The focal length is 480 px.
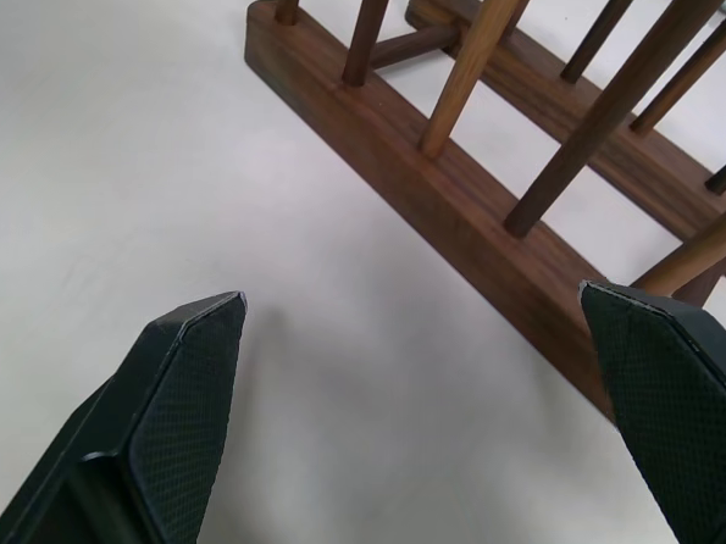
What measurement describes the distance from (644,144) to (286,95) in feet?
0.48

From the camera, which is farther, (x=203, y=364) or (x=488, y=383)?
(x=488, y=383)

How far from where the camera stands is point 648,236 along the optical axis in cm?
19.3

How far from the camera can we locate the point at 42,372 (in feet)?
0.34

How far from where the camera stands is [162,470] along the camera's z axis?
6.3cm

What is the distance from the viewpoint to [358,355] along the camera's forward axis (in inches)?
4.93

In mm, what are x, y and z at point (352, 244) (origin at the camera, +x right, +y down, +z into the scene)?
(-3, -8, 149)

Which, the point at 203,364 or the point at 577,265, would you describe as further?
the point at 577,265

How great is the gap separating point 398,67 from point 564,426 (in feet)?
0.53

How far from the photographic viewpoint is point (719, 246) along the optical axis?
0.354ft

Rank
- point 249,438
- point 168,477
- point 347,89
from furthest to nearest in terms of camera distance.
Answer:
point 347,89, point 249,438, point 168,477

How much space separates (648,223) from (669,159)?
2.7 centimetres

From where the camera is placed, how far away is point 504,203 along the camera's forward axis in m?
0.15

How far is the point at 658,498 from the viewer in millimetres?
74

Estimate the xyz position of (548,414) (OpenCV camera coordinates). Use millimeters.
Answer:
(50, 39, 130)

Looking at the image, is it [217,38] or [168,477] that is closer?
[168,477]

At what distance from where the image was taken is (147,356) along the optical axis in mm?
68

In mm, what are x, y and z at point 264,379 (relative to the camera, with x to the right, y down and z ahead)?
(-23, 26, 114)

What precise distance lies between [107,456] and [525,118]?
215 millimetres

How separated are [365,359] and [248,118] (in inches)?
3.87

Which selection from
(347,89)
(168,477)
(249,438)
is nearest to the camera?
(168,477)

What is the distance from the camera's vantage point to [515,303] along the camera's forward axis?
14.4cm

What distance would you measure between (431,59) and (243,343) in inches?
6.62
